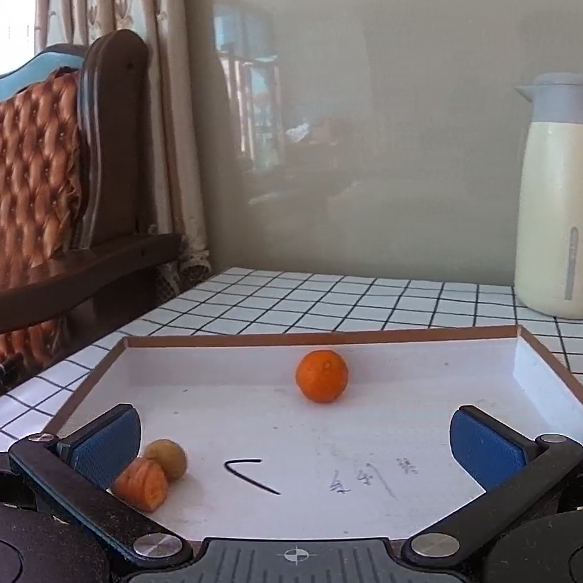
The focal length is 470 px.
| width of the small mandarin at (323, 373) in scene | 1.5 in. |
| d(the cream thermos jug at (569, 245), the brown fruit at (165, 453)) | 17.0 in. |
| proximity winner the brown fruit at (165, 453) vs the cream thermos jug | The brown fruit. |
| sensor-to-small mandarin at (323, 373) distance | 13.3 in. |
